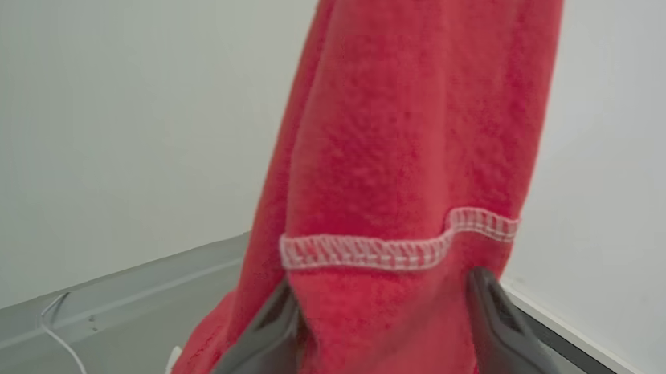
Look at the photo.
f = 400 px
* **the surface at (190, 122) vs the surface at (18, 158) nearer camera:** The surface at (18, 158).
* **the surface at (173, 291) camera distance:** 83.1 cm.
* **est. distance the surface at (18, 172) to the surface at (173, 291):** 33.6 cm.
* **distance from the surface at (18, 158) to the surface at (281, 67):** 42.9 cm.
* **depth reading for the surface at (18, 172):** 61.5 cm.
